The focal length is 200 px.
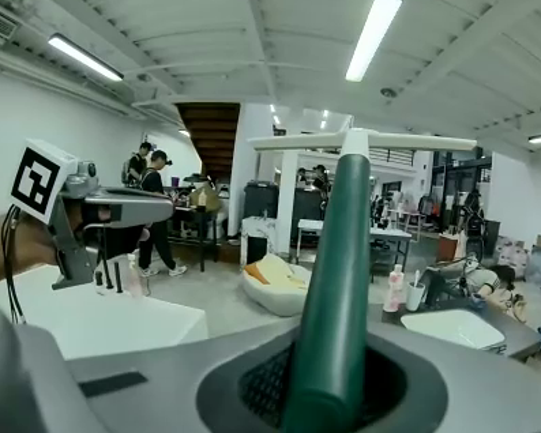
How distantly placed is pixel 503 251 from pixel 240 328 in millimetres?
5073

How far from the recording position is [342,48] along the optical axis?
70.92 inches

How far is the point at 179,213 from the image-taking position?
10.706 ft

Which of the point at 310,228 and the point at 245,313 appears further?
the point at 310,228

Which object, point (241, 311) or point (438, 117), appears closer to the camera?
point (241, 311)

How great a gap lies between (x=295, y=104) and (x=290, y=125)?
0.374m

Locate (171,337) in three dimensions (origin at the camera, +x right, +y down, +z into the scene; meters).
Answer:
(-0.486, 0.551, 0.890)

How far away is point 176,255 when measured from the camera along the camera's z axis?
349.3 cm

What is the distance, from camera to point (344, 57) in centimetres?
196.7

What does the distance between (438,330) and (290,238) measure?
116.91 inches

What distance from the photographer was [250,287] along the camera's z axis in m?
2.185

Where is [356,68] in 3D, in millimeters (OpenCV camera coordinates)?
(780, -1502, 1656)

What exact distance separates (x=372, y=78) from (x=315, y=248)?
2.859 m

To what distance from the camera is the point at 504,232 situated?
284.3cm

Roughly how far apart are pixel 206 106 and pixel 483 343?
15.745 feet

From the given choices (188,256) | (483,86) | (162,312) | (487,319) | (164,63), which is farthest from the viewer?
(188,256)

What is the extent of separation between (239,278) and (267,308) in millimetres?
913

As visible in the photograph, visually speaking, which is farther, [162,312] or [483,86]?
[483,86]

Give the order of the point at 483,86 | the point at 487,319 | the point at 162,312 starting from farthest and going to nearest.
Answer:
the point at 483,86, the point at 162,312, the point at 487,319

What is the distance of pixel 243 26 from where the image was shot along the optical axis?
69.25 inches

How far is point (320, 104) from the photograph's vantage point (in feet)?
9.760

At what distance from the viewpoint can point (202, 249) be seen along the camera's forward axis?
9.877 ft

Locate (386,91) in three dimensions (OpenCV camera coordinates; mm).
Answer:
(1252, -1457, 1866)
